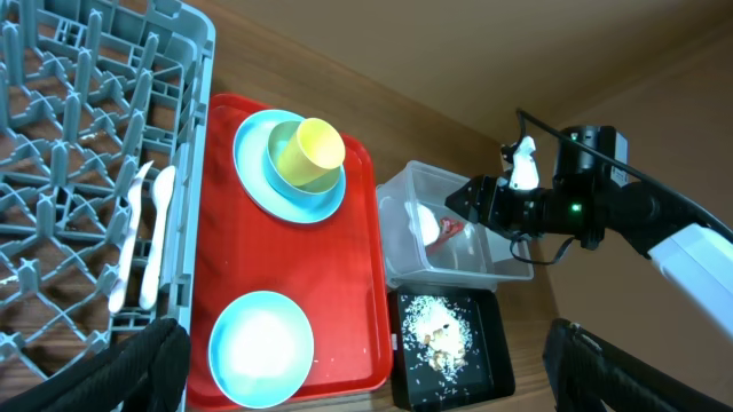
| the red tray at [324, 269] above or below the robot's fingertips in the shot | above |
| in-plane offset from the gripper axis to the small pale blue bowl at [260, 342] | left by 0.122 metres and down by 0.255 metres |
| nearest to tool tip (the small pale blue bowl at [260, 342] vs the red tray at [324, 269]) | the small pale blue bowl |
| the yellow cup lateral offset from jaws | left by 0.068 metres |
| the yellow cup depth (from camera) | 0.479 metres |
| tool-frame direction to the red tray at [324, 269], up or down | down |
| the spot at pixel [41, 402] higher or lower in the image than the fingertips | lower |
